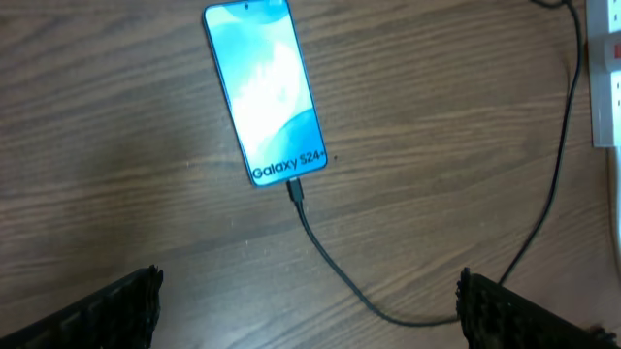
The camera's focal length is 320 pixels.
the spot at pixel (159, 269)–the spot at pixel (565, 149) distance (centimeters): 52
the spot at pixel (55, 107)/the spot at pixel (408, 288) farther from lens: spot at pixel (408, 288)
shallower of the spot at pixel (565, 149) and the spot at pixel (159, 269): spot at pixel (159, 269)
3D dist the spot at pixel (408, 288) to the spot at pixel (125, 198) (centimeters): 30
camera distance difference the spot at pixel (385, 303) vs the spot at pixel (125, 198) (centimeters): 9
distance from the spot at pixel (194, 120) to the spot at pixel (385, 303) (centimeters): 28
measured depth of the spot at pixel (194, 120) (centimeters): 27
